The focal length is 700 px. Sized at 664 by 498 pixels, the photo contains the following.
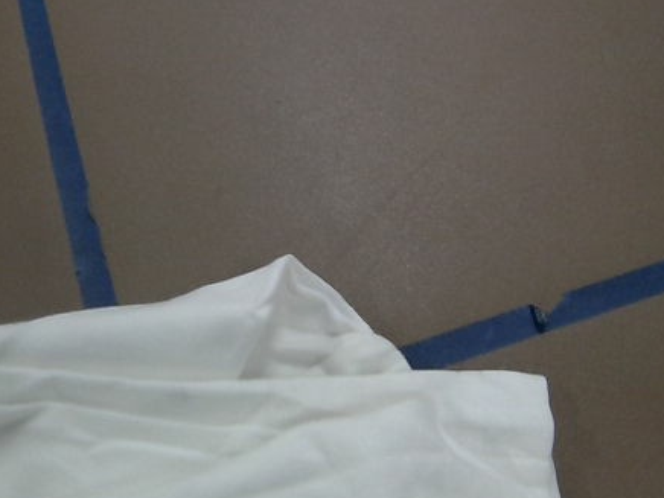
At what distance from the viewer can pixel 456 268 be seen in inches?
8.93

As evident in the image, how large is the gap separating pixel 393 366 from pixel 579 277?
0.230ft

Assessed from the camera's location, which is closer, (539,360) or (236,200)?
(539,360)

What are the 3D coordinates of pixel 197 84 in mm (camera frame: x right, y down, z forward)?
(-50, -61, 259)

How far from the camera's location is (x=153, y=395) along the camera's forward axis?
189mm

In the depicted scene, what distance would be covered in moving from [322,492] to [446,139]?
0.132 m

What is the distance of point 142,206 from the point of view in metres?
0.233

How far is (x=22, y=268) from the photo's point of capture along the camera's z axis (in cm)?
22.1

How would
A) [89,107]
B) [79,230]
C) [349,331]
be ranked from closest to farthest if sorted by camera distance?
[349,331] < [79,230] < [89,107]

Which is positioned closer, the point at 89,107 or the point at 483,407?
the point at 483,407

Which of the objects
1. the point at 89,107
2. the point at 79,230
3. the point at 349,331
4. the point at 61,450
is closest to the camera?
the point at 61,450

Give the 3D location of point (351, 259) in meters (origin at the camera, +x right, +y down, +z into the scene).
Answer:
(0.006, 0.003, 0.227)

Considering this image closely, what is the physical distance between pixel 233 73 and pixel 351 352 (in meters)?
0.120

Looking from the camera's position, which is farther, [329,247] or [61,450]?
[329,247]

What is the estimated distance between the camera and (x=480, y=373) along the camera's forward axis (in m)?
0.201

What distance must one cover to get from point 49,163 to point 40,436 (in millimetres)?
99

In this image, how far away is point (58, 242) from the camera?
0.741 ft

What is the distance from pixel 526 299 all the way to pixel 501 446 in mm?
52

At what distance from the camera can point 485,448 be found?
18.8 centimetres

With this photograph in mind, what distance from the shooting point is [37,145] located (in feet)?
0.801

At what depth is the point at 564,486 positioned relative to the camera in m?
0.196

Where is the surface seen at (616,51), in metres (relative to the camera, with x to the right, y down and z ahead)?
(0.110, -0.077, 0.274)

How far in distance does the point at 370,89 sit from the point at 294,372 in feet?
0.377
